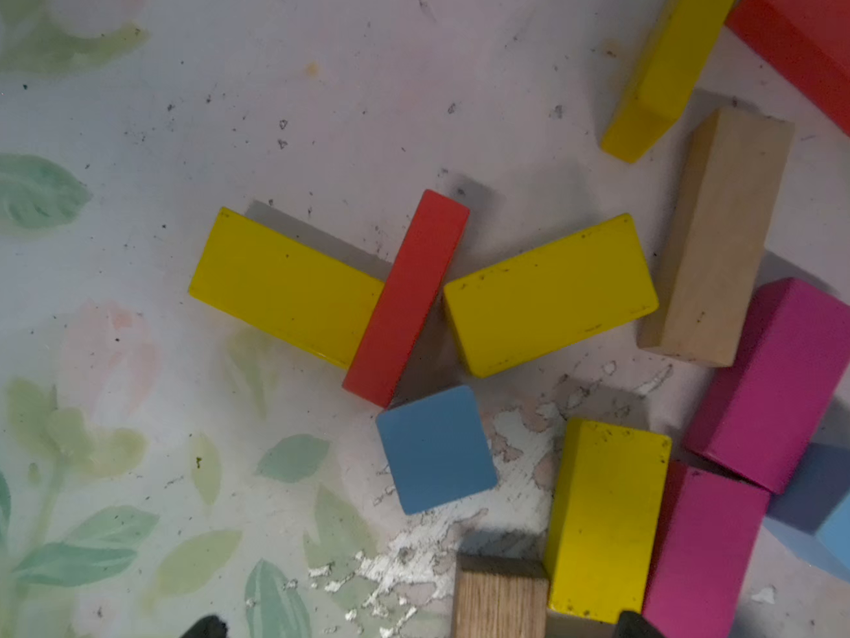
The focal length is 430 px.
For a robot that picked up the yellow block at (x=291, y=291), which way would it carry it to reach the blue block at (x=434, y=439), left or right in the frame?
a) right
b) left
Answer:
a) right
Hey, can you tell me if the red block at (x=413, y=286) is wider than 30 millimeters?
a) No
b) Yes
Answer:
a) No
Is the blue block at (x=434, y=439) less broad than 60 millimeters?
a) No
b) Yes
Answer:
b) Yes
